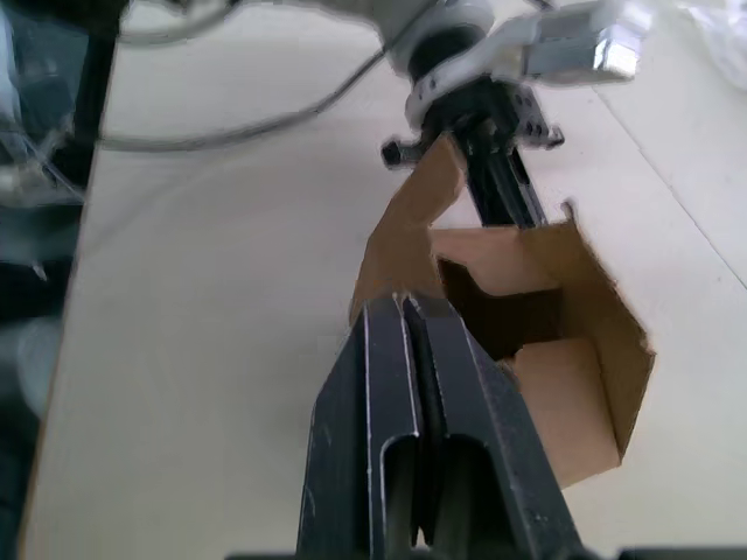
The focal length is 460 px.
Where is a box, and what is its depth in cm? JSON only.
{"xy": [532, 294], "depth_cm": 14.5}
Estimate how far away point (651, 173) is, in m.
0.34
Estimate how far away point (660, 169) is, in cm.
34.0
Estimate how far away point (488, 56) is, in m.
0.19
